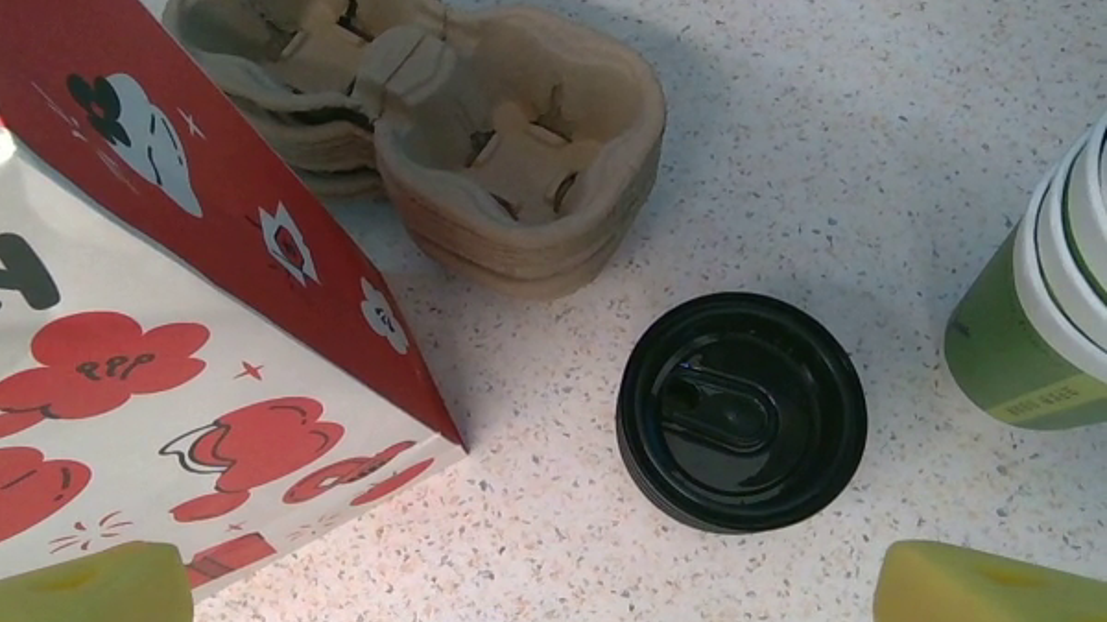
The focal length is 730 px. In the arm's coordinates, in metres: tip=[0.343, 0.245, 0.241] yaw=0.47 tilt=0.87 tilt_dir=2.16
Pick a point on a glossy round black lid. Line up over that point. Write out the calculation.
Glossy round black lid: at (742, 410)
Going straight down, the gripper lands at: (607, 607)
Gap right in the picture ≈ 0.058 m
Gap up in the picture ≈ 0.069 m
Picture right, in the arm's axes = (cos(yaw), sin(yaw)) = (cos(0.47), sin(0.47)) = (0.892, 0.453)
Picture up, in the arm's axes = (-sin(yaw), cos(yaw)) = (-0.453, 0.892)
Move = gap right × picture right + gap up × picture up = 0.058 × (0.892, 0.453) + 0.069 × (-0.453, 0.892) = (0.020, 0.088) m
Target = tip + move = (0.343, 0.245) + (0.020, 0.088) = (0.363, 0.333) m
Distance to move = √(0.020² + 0.088²) = 0.090 m
Lined up to begin with (within 0.02 m)? 0.090 ≥ 0.02, so no
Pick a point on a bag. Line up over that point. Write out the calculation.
Bag: at (95, 340)
Going straight down, the gripper lands at: (607, 607)
Gap right in the picture ≈ -0.084 m
Gap up in the picture ≈ 0.043 m
Picture right, in the arm's axes = (cos(yaw), sin(yaw)) = (cos(0.47), sin(0.47)) = (0.892, 0.453)
Picture up, in the arm's axes = (-sin(yaw), cos(yaw)) = (-0.453, 0.892)
Move = gap right × picture right + gap up × picture up = -0.084 × (0.892, 0.453) + 0.043 × (-0.453, 0.892) = (-0.094, 0.000) m
Target = tip + move = (0.343, 0.245) + (-0.094, 0.000) = (0.249, 0.245) m
Distance to move = √((-0.094)² + 0.000²) = 0.094 m
Lined up to begin with (within 0.02 m)? 0.094 ≥ 0.02, so no
